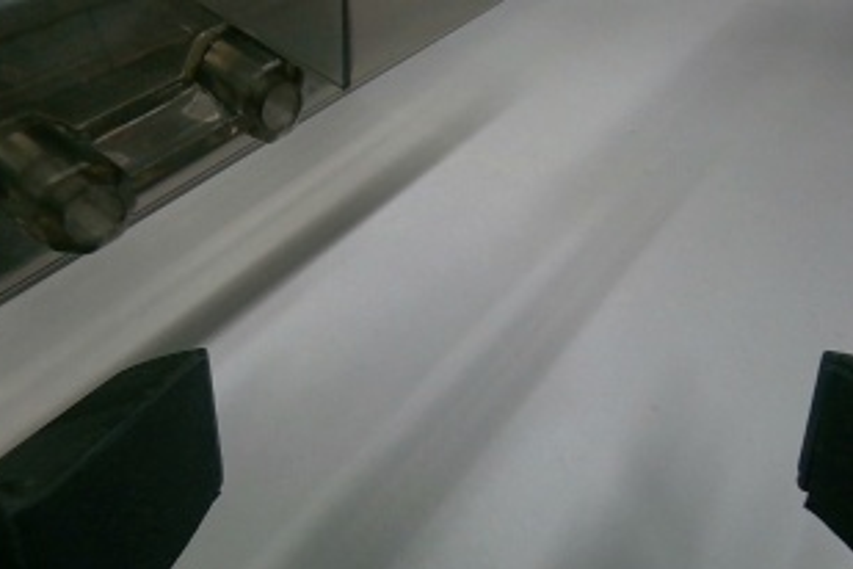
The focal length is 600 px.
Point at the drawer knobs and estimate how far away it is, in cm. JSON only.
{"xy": [56, 180], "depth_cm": 5.7}
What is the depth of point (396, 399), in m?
0.142
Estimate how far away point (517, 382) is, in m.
0.147
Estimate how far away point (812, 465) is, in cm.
7.5
